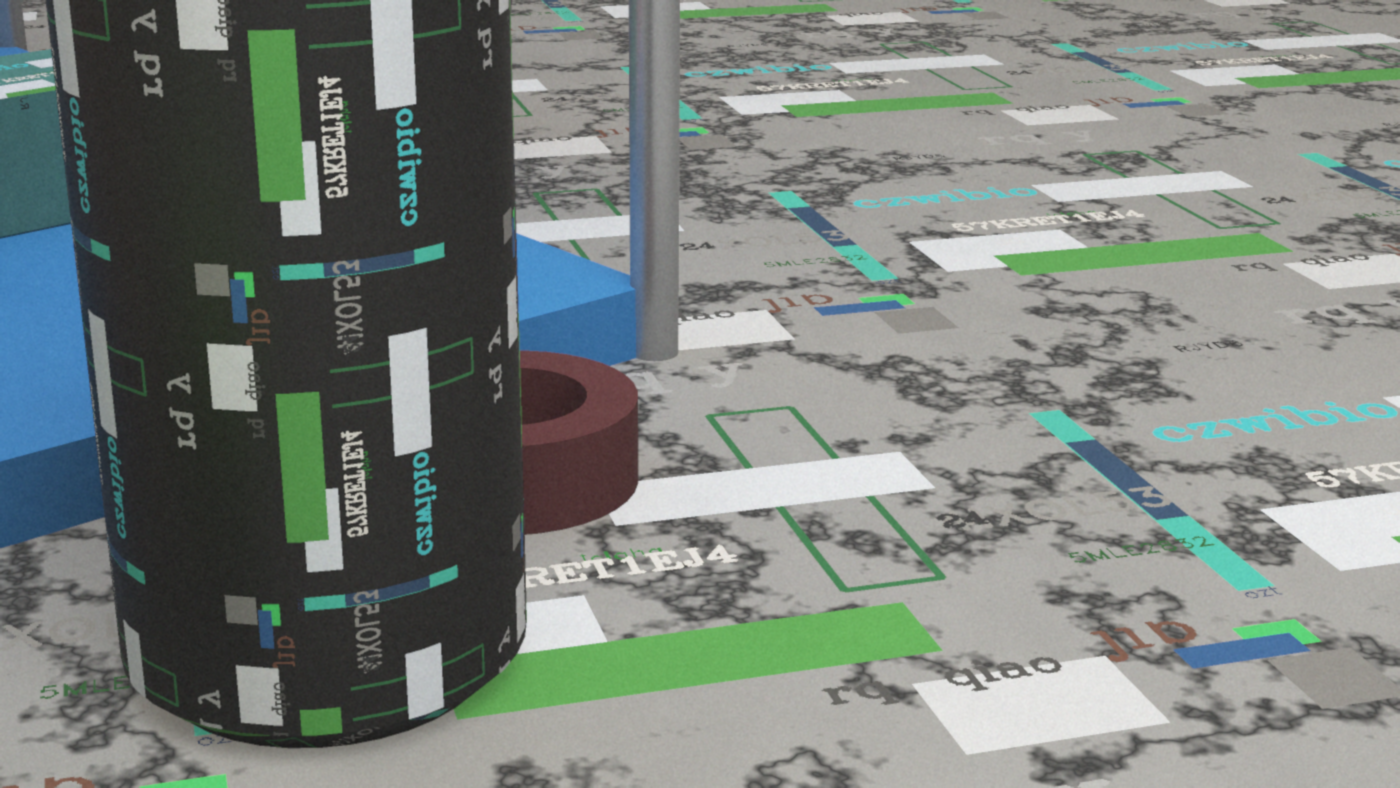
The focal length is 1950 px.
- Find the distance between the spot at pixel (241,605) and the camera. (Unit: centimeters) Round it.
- Approximately 29cm.
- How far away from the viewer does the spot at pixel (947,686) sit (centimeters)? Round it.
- Approximately 33cm.
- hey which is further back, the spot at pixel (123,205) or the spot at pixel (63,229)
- The spot at pixel (63,229).
